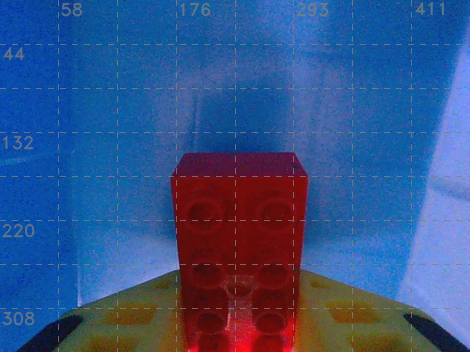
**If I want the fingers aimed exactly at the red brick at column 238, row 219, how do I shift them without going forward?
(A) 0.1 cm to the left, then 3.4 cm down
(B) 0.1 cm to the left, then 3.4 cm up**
B

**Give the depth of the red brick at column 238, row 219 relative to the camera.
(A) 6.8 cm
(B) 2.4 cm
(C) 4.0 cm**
A

